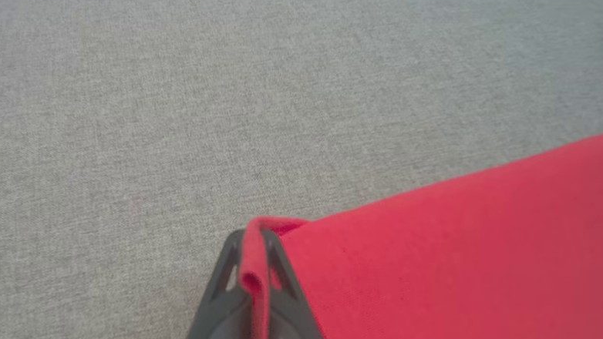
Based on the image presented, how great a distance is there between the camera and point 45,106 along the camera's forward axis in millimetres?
176

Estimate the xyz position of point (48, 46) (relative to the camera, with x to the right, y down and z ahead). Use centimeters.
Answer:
(-14.0, -6.9, 20.2)

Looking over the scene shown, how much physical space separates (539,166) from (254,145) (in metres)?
0.136

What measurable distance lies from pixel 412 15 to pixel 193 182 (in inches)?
6.92

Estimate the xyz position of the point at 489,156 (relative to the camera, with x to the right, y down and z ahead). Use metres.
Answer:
(0.089, -0.006, 0.191)

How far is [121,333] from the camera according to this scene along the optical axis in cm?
12.3

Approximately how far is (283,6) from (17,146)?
169 mm

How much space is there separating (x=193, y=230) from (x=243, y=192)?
2.7 centimetres

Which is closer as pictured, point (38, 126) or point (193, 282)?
point (193, 282)

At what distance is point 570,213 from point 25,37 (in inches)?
11.60

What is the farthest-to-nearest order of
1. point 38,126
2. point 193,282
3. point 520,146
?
point 520,146 → point 38,126 → point 193,282

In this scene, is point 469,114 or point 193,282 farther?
point 469,114

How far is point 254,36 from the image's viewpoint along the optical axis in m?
0.223

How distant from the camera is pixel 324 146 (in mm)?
182

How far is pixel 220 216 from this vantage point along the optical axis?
15.4 cm

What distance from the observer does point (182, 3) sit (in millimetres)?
237

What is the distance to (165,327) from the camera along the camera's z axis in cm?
12.7

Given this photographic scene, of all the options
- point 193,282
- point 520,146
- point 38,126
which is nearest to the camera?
point 193,282

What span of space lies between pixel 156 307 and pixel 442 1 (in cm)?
25.3

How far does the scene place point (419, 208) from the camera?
168 millimetres

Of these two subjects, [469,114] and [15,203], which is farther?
[469,114]

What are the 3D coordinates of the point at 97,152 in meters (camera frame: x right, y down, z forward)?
(-0.092, -0.008, 0.164)

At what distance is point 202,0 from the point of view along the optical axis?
9.44 inches
